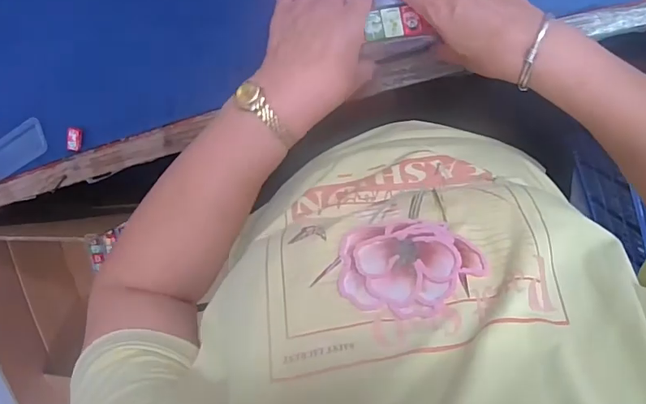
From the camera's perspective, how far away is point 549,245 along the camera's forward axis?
0.25 meters

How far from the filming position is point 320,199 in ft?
1.18

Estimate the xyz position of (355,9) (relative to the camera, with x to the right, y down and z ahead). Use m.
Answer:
(0.026, -0.151, 0.373)

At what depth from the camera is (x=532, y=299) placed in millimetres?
223

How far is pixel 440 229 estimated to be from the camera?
0.26 m

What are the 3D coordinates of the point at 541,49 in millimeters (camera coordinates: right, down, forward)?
(155, -105, 320)

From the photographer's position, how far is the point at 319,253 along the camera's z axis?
273 mm

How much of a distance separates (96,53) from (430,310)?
0.47m

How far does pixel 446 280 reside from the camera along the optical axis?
24.0 cm

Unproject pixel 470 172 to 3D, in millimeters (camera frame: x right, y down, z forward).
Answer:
(103, -19, 342)

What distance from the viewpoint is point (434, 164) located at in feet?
1.14

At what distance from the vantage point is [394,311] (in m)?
0.24

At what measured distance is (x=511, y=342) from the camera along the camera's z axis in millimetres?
207
